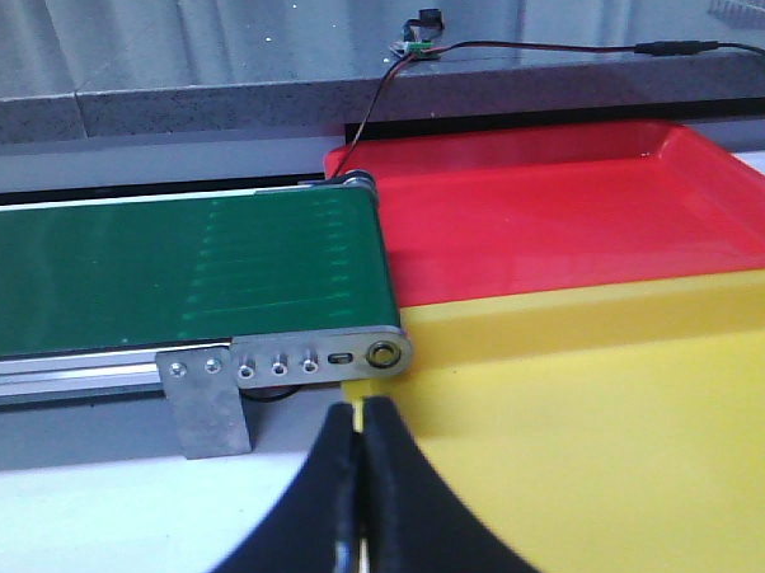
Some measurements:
Question: If we only count the gripper's forward direction, how far is the yellow tray at 592,417 from the fingertips?
Answer: about 0.178 m

Question: How far does the green conveyor belt sit to either side of the jaws?
Answer: 0.152 m left

Question: how far to the red tray at 555,207 from the fingertips
Answer: about 0.439 m

Question: What is the lateral distance, with direction, from the gripper tips to the yellow tray at 592,417?
Answer: 0.116 m right

Question: Robot self-check: advance 0.5 m in gripper direction; still short of the green conveyor belt?
Answer: no

